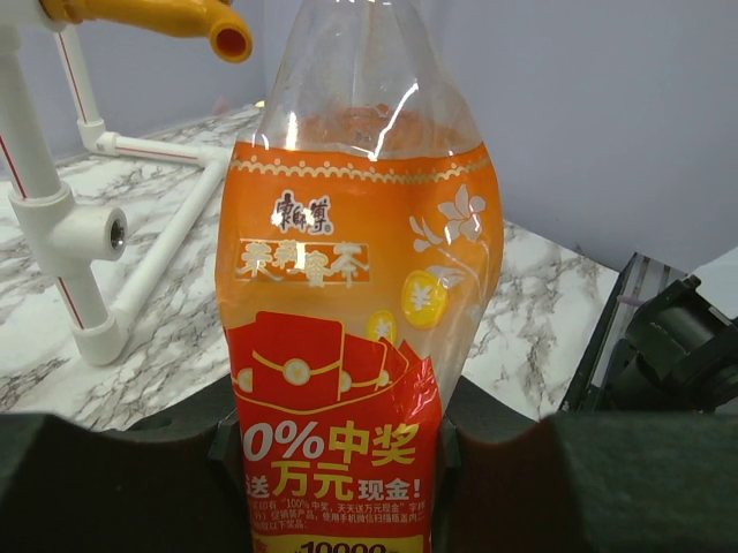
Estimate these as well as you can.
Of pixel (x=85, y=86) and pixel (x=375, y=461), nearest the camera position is pixel (x=375, y=461).
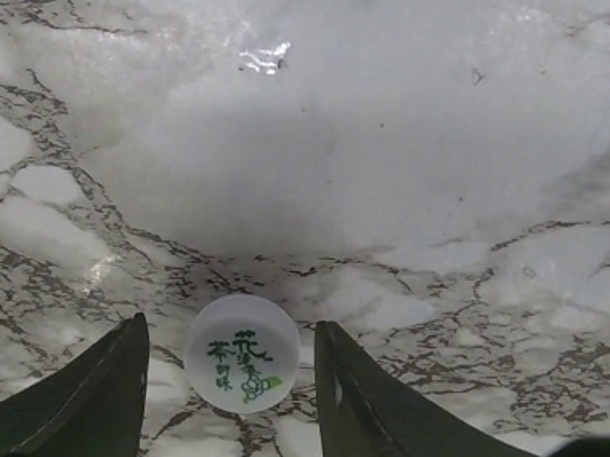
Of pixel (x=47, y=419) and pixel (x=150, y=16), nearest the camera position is pixel (x=47, y=419).
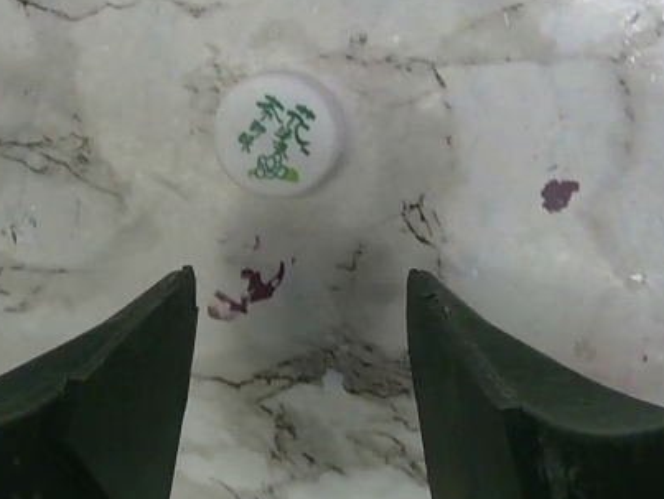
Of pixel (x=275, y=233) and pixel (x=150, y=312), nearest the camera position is pixel (x=150, y=312).
